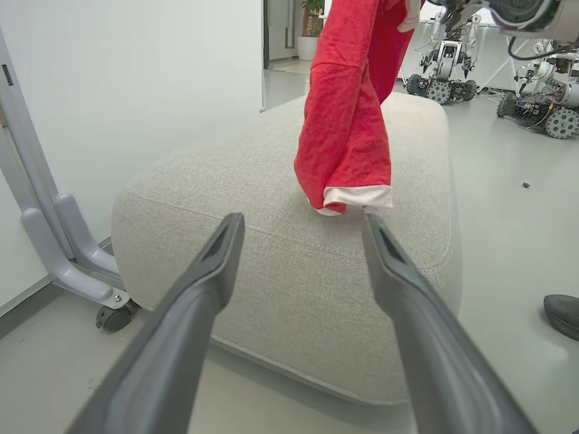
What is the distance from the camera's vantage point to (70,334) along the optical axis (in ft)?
2.074

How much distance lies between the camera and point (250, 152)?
1.825 ft

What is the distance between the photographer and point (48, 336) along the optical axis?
622 mm

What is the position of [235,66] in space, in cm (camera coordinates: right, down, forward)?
(-20.9, -58.6, 115.6)

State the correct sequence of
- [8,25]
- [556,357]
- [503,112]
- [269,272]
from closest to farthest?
[269,272] < [8,25] < [556,357] < [503,112]

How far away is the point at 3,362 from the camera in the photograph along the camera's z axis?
56.3 centimetres

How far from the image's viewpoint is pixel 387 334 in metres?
0.359

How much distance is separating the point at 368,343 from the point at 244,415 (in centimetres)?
30.0

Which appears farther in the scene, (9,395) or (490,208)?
(490,208)

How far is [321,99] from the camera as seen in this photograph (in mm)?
307

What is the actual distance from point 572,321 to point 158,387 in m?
0.908

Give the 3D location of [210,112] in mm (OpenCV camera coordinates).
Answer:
(-287, -382, 1088)

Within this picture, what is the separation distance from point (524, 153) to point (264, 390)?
7.004 ft

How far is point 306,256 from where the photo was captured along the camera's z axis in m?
0.381

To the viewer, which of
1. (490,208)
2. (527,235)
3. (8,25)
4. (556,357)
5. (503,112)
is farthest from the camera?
(503,112)

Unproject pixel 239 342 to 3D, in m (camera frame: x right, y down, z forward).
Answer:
(-0.083, 0.209, 0.479)

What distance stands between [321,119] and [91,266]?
0.686m

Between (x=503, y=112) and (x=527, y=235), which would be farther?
(x=503, y=112)

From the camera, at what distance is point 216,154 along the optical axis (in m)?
0.558

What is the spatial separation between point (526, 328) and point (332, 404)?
512 millimetres

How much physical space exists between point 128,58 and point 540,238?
139.7 centimetres

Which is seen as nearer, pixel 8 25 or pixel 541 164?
pixel 8 25

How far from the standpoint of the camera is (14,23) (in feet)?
1.682
